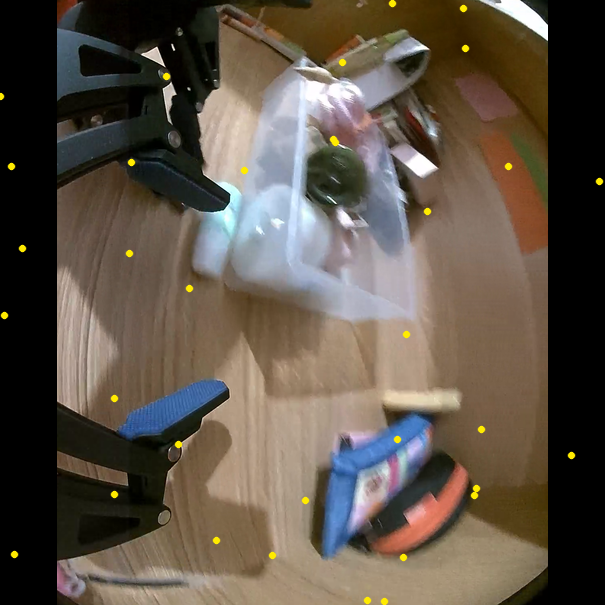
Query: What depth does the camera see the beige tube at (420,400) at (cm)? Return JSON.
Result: {"result_cm": 25.8}
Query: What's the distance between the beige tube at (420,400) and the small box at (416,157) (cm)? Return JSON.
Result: {"result_cm": 31.8}
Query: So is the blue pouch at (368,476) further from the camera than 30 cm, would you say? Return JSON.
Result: {"result": false}
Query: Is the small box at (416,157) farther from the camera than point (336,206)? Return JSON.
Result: {"result": true}
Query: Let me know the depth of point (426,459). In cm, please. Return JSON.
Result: {"result_cm": 23.1}
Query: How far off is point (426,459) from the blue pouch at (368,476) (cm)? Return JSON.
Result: {"result_cm": 13.3}
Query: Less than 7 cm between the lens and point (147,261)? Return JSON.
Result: {"result": false}
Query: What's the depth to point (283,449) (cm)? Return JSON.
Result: {"result_cm": 17.6}
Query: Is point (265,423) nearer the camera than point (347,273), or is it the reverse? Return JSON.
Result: {"result": "point (265,423)"}
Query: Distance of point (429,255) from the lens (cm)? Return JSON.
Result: {"result_cm": 32.8}
